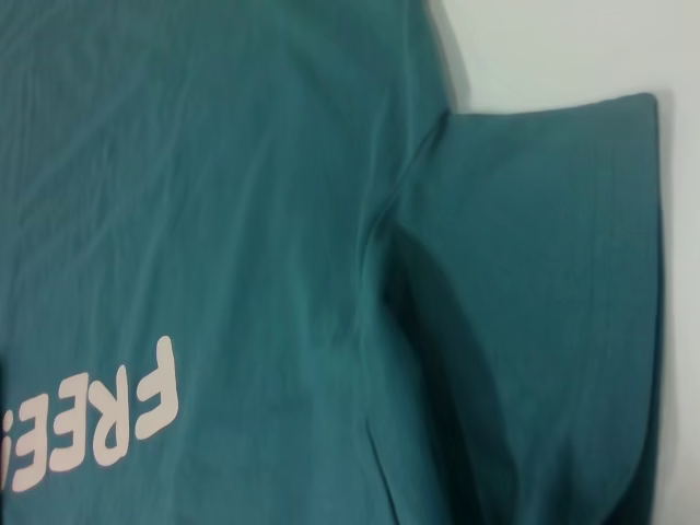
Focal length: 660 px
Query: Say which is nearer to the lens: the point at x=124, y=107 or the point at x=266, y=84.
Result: The point at x=266, y=84.
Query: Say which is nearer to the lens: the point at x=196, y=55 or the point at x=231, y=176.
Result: The point at x=231, y=176.
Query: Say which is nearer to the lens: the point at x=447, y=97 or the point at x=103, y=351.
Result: The point at x=447, y=97.
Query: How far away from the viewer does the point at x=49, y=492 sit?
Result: 373 mm.
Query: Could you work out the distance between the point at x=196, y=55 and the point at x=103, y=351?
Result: 185 mm.
